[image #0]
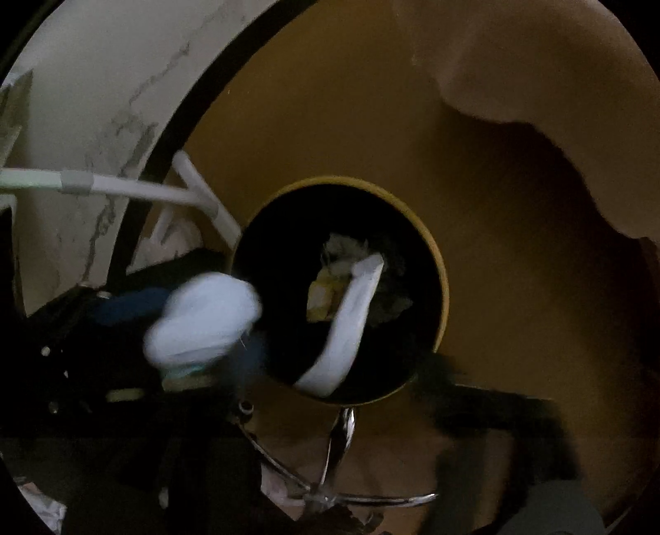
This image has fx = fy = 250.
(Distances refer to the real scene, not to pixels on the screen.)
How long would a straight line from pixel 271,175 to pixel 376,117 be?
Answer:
~0.263 m
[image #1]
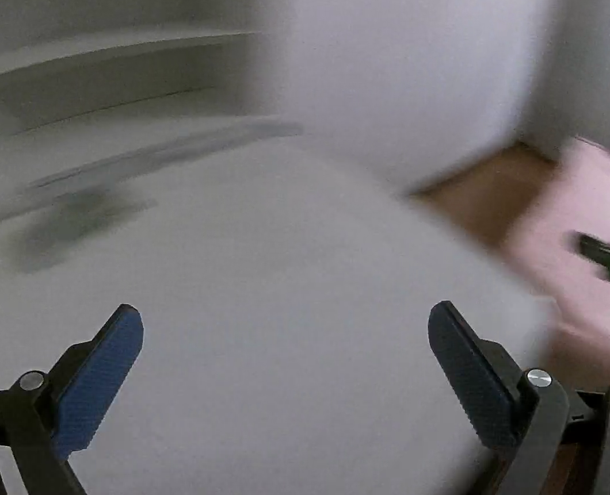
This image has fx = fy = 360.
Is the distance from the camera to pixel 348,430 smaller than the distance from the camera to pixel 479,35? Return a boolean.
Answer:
True
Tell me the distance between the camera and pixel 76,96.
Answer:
~0.385 m
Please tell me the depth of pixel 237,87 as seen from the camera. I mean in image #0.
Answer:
~0.569 m
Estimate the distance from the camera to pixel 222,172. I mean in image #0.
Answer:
~0.590 m
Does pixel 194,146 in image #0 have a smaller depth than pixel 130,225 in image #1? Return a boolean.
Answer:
False
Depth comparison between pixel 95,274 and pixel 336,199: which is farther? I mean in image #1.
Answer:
Pixel 336,199
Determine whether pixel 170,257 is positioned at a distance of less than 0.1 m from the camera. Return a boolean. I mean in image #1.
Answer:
False
